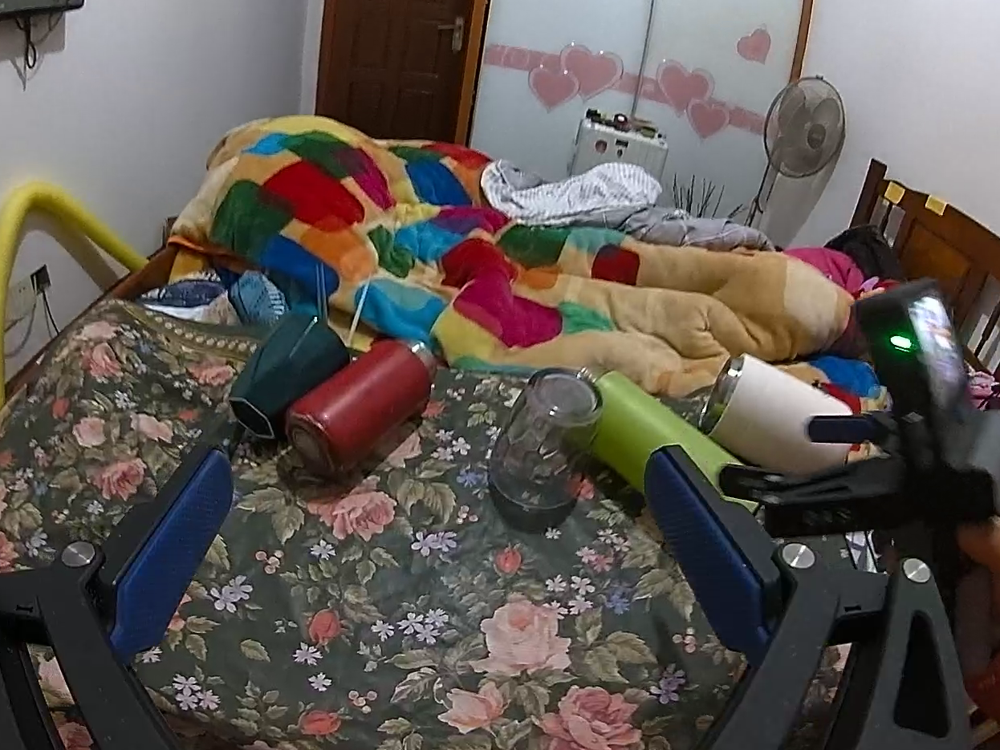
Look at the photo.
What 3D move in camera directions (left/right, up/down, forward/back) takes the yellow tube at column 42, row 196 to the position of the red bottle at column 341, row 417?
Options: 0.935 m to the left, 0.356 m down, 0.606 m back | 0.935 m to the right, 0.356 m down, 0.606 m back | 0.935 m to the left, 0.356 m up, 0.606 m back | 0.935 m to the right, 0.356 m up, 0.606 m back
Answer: 0.935 m to the right, 0.356 m down, 0.606 m back
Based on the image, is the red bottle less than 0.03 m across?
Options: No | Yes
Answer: No
